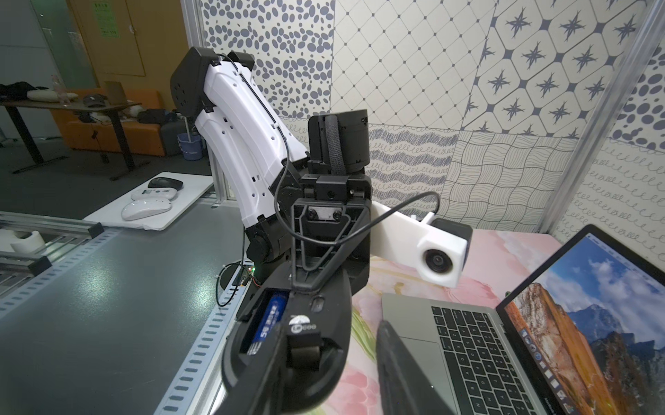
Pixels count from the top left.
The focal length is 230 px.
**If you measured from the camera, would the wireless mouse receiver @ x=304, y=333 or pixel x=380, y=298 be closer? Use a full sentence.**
Checking the wireless mouse receiver @ x=304, y=333 against pixel x=380, y=298, the one with less depth is the wireless mouse receiver @ x=304, y=333.

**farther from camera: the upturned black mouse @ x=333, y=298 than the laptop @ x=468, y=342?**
no

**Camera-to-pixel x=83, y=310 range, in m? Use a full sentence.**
The distance from the camera to pixel x=83, y=310 comes out to 0.415 m.

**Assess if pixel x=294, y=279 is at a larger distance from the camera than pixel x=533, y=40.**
no

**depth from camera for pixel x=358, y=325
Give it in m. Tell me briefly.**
The distance between the lens and pixel x=358, y=325 is 0.418 m.

